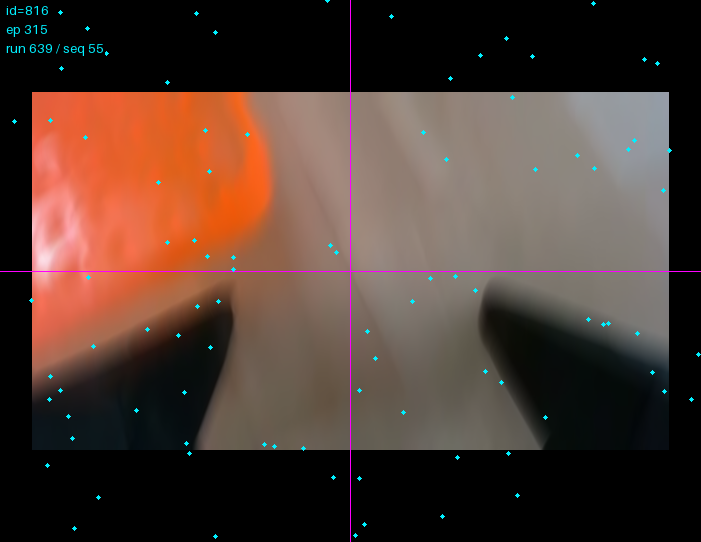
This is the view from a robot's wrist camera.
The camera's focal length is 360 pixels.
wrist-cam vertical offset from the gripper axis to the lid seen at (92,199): 1.2 in up
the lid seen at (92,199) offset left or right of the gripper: 3.8 in left
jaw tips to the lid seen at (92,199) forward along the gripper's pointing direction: 1.2 in
